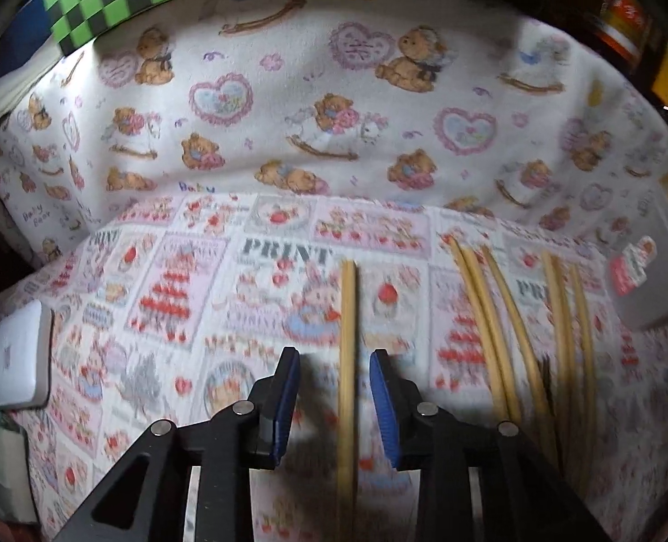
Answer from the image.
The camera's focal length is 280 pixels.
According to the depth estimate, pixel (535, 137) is 4.5 inches from the camera.
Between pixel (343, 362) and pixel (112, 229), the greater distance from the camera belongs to pixel (112, 229).
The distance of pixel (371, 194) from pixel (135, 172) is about 6.9 inches.
